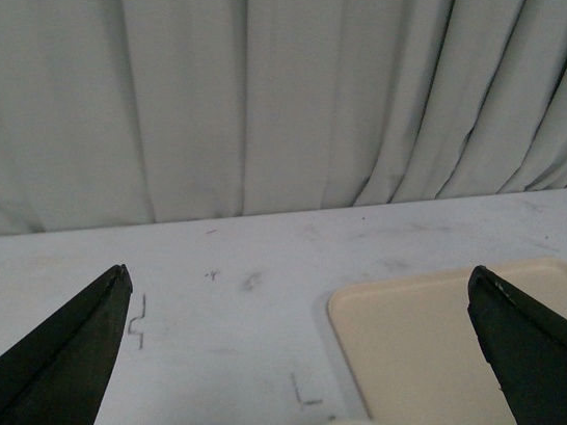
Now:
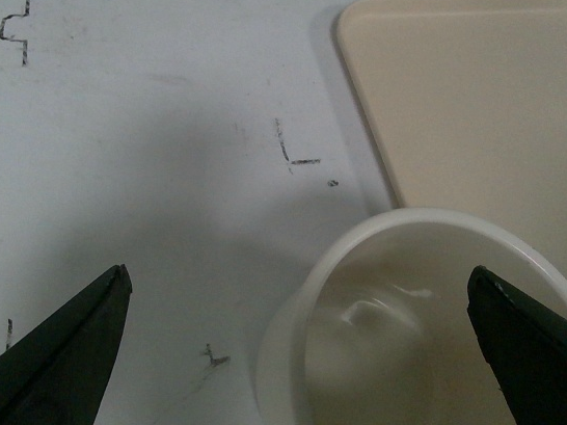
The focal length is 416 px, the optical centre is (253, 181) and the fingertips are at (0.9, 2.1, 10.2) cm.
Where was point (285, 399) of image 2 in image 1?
out of view
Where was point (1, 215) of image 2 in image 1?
out of view
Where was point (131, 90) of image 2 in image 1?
[201, 361]
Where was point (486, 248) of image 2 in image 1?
out of view
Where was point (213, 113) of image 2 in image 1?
[251, 372]
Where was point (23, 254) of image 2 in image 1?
out of view
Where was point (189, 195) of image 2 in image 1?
out of view
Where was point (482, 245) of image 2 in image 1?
out of view
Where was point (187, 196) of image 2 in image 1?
out of view
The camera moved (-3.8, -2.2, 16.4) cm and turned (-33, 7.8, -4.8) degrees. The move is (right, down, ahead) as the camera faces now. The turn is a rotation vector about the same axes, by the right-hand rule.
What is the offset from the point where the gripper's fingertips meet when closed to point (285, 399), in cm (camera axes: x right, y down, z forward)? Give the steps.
Match in image 1: out of view, so can't triangulate
Depth by eye ≈ 10.4 cm
Right of the camera = (x − centre x) × depth / focal length = (285 − 253) × 10.4 / 416 = 0.8 cm
Down from the camera = (y − centre y) × depth / focal length = (399 − 181) × 10.4 / 416 = 5.5 cm
Offset = (right, down, depth) − fingertips = (0.8, 5.5, 10.4) − (0.9, 2.1, 10.2) = (-0.1, 3.4, 0.2) cm
Would the fingertips close on that exact spot? no
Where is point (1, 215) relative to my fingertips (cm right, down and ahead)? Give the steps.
Match in image 1: out of view, so can't triangulate
Depth by eye ≈ 18.8 cm
Right of the camera = (x − centre x) × depth / focal length = (1 − 253) × 18.8 / 416 = -11.4 cm
Down from the camera = (y − centre y) × depth / focal length = (215 − 181) × 18.8 / 416 = 1.5 cm
Offset = (right, down, depth) − fingertips = (-11.4, 1.5, 18.8) − (0.9, 2.1, 10.2) = (-12.3, -0.6, 8.6) cm
Would the fingertips close on that exact spot? no
